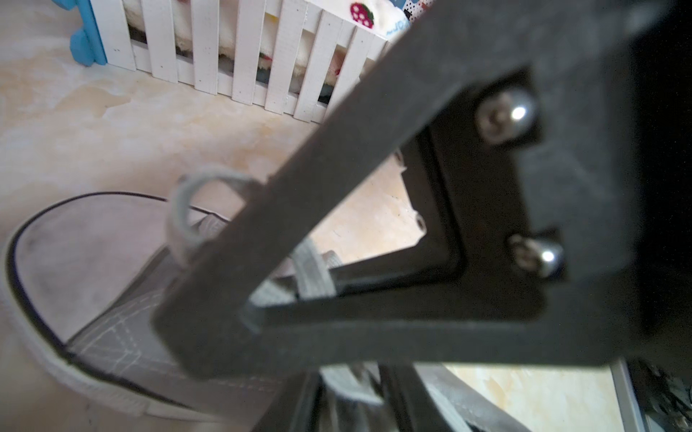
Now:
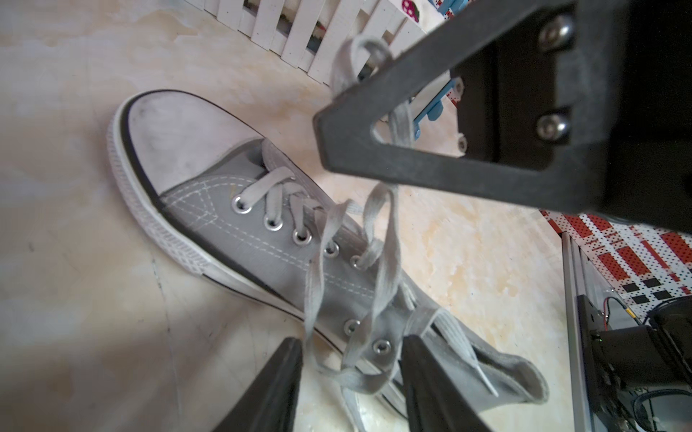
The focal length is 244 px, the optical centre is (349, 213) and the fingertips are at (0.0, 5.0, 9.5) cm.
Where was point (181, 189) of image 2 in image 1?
[89, 331]
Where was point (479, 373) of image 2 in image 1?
out of view
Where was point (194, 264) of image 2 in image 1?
[131, 408]
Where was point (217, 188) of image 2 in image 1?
[137, 316]
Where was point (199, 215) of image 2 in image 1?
[117, 358]
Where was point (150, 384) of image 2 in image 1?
out of view
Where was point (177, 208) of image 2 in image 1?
[89, 356]
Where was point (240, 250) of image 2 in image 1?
[178, 385]
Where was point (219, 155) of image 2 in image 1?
[137, 271]
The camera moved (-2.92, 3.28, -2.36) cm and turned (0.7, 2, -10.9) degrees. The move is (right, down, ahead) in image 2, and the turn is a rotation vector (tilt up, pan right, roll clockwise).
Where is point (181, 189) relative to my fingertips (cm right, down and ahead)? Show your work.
Same point in image 1: (89, 331)
Lens distortion: small
Without the rotation = (89, 331) rotated by (-0.7, -2, 10.9) degrees = (50, 285)
Disparity in x = 50 - 181 = -131 px
Pixels from centre = 50 - 349 = -299 px
Depth = (focal length · move right - pixels from centre · move ahead) / disparity = (244 · (-2.92) - (-299) · (-2.36)) / (-131) = (-712.48 - 705.64) / (-131) = -1418.12 / (-131) = 10.8 cm
Right of the camera = (x - centre x) · depth / focal length = (181 - 349) · 10.8 / 244 = -7.4 cm
Down from the camera = (y - centre y) · depth / focal length = (189 - 213) · 10.8 / 244 = -1.1 cm
Offset = (right, down, depth) - fingertips = (-7.4, -1.1, 10.8) - (0.0, 5.0, 9.5) = (-7.4, -6.1, 1.3) cm
Between the fingers? no
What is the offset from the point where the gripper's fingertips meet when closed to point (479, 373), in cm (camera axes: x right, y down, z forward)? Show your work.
Same point in image 1: out of view, so can't triangulate
Depth by eye ≈ 11.9 cm
Right of the camera ≈ 6.4 cm
Down from the camera ≈ 7.4 cm
Offset = (right, down, depth) - fingertips = (6.4, 7.4, 11.9) - (0.0, 5.0, 9.5) = (6.4, 2.4, 2.4) cm
Between the fingers? no
